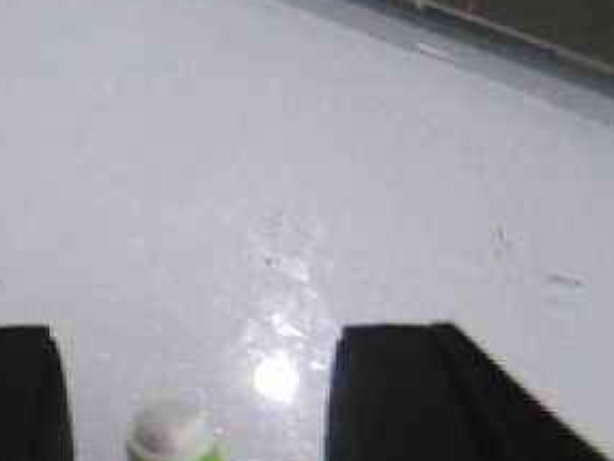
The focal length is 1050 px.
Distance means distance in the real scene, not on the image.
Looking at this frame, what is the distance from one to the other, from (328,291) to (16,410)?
23.6 cm

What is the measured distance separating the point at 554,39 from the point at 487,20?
25mm

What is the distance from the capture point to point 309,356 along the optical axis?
31.5 centimetres

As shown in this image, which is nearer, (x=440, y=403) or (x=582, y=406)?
(x=440, y=403)

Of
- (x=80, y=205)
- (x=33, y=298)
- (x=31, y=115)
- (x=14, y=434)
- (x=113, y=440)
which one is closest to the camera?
(x=14, y=434)

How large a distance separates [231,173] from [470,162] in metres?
0.081

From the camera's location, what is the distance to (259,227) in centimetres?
34.4

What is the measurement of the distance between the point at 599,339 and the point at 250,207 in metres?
0.112

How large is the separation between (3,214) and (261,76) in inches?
4.30

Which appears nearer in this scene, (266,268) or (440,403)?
(440,403)

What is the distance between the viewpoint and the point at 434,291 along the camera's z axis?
1.088ft

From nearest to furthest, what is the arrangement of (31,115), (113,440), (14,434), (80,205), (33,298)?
1. (14,434)
2. (113,440)
3. (33,298)
4. (80,205)
5. (31,115)

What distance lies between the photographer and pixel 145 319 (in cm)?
32.0

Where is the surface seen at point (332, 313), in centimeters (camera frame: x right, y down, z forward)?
(0.7, 2.5, 32.5)

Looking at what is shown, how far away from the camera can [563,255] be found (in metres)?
0.343

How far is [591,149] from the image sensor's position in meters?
0.371

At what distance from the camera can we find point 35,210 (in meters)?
0.344

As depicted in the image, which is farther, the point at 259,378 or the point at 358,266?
the point at 358,266

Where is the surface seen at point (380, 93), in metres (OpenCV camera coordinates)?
(0.027, -0.050, 0.385)

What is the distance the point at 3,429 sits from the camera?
0.093 meters

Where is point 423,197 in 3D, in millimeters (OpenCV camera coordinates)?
(38, -11, 355)

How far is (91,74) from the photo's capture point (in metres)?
0.386
